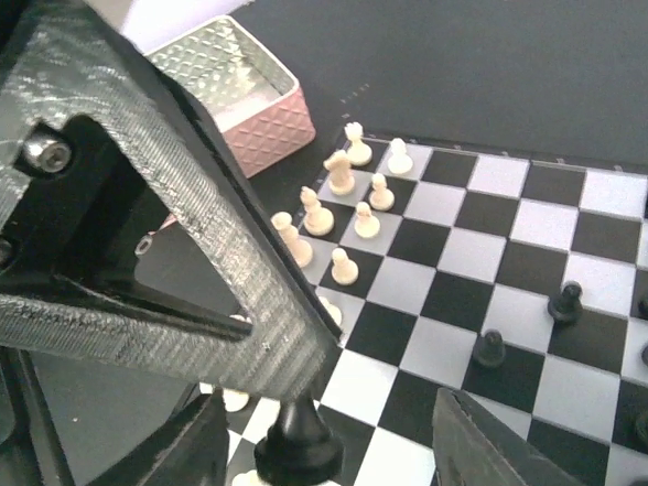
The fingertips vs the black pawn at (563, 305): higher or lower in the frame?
Lower.
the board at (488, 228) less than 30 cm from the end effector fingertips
Yep.
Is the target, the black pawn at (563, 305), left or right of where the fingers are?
Right.
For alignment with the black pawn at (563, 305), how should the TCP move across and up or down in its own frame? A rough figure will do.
Right: 0.12 m and down: 0.04 m.
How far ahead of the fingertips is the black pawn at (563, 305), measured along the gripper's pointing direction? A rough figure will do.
About 0.11 m.
